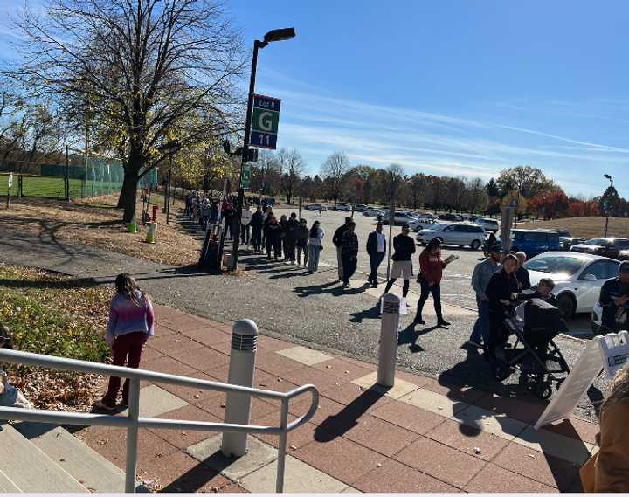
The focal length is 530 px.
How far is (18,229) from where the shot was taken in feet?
56.1

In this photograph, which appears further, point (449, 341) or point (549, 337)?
point (449, 341)

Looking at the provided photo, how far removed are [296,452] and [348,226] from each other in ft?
31.4

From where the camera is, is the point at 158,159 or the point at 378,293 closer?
the point at 378,293

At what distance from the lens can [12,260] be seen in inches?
488

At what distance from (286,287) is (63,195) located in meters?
26.3

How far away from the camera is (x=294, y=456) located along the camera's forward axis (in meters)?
4.68

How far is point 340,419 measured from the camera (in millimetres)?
5520

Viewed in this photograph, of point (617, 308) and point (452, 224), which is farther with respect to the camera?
point (452, 224)

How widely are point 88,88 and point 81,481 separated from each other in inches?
747

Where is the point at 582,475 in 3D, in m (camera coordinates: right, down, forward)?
(1.17, 1.00, 2.31)

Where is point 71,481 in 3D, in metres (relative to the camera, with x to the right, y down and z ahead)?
(-1.68, 1.61, 3.63)

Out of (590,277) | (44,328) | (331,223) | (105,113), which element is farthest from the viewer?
(331,223)

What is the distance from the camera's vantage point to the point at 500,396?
660 cm

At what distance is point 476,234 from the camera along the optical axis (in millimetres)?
34594

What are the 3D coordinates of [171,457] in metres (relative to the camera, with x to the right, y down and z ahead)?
(-1.22, 1.78, 4.49)

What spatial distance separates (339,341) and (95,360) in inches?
147

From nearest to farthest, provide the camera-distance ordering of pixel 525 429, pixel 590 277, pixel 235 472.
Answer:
pixel 235 472 → pixel 525 429 → pixel 590 277

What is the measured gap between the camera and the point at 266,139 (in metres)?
14.1

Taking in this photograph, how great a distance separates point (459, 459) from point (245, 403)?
2.03 metres

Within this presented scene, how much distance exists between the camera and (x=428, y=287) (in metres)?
9.86

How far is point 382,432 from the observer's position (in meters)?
5.27

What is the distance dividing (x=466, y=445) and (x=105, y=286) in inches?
325
